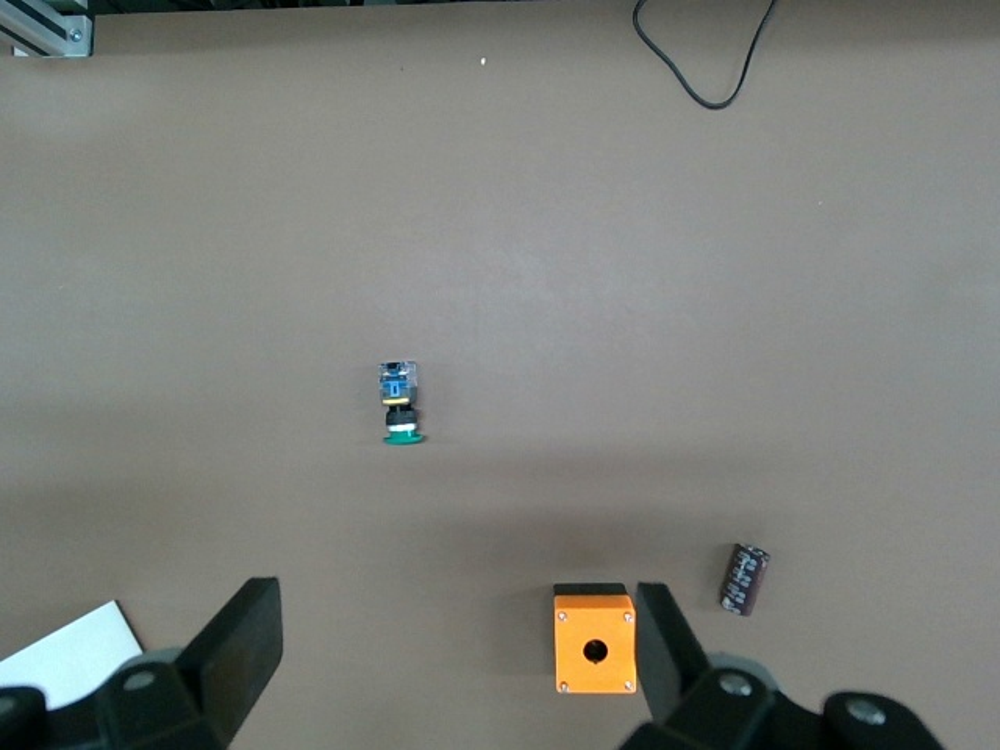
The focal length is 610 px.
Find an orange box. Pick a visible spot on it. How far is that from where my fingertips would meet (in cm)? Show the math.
Where the fingertips would meet: at (464, 597), depth ~ 16.4 cm
Orange box: at (596, 613), depth ~ 54.1 cm
Forward = object depth - fingertip depth = 54.1 - 16.4 = 37.7 cm
Right of the fingertips ~ 9.3 cm
Down from the fingertips ~ 15.2 cm
Distance = sqrt(forward**2 + right**2 + down**2) = sqrt(37.7**2 + 9.3**2 + 15.2**2) = 41.7 cm
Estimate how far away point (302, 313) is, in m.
0.605
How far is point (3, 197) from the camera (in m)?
0.617
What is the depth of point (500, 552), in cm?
60.4
